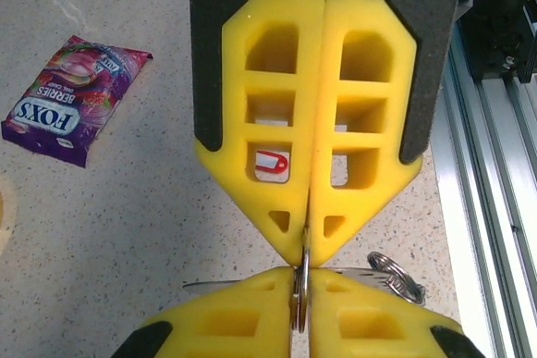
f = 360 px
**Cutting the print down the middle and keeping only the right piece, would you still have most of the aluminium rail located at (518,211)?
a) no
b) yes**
b)

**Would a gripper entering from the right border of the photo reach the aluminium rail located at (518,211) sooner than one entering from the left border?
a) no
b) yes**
b)

